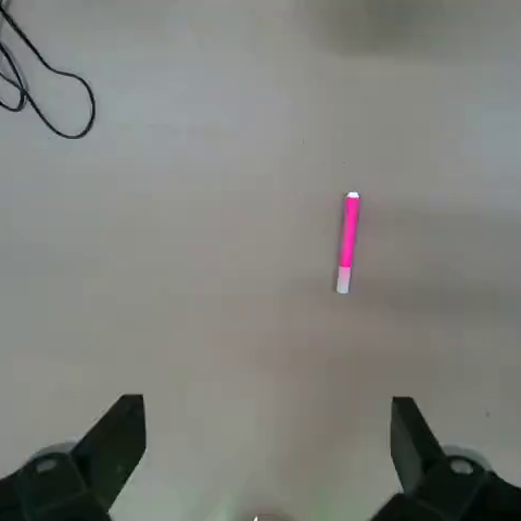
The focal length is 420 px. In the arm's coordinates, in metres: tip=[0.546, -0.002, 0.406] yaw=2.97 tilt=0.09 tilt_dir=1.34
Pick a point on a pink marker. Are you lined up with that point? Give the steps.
Pink marker: pixel (352, 201)
Spot straight below the gripper: (293, 237)
Error right in the image ~ 0.075 m
Error up in the image ~ 0.048 m
Image right, in the arm's axes = (cos(yaw), sin(yaw)) = (cos(2.97), sin(2.97)) = (-0.985, 0.171)
Image up, in the arm's axes = (-sin(yaw), cos(yaw)) = (-0.171, -0.985)
Move = error right * image right + error up * image up = 0.075 * (-0.985, 0.171) + 0.048 * (-0.171, -0.985) = (-0.082, -0.034) m
Goal = tip + move = (0.546, -0.002) + (-0.082, -0.034) = (0.464, -0.036) m
Distance to move = sqrt((-0.082)**2 + (-0.034)**2) = 0.089 m
Lined up (within 0.02 m)? 0.089 >= 0.02, so no
